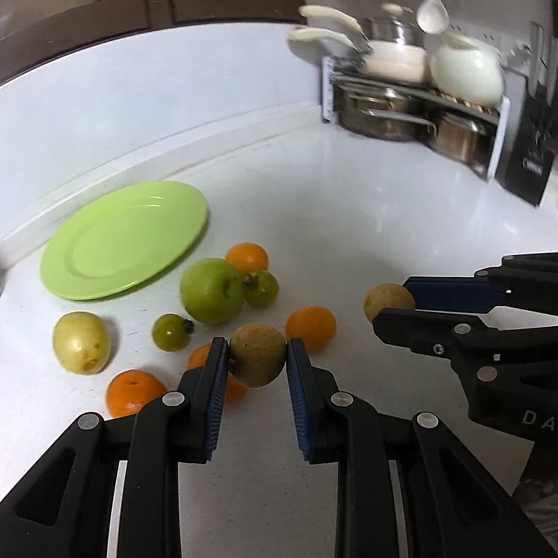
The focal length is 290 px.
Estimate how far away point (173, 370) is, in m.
0.194
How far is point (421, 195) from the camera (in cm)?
34.6
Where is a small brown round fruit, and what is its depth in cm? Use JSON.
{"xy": [385, 296], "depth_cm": 13.4}
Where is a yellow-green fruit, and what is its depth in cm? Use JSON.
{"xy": [80, 334], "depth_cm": 17.1}
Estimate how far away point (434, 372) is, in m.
0.171
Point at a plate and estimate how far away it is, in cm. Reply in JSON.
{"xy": [121, 239], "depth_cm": 31.0}
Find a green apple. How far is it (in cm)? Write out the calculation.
Location: (212, 292)
Endpoints: (211, 258), (211, 324)
Span in the image = 324 - 258 = 66 px
True span ~ 4.8 cm
Depth = focal length * true span / span in the image = 290 * 4.8 / 66 = 21.1 cm
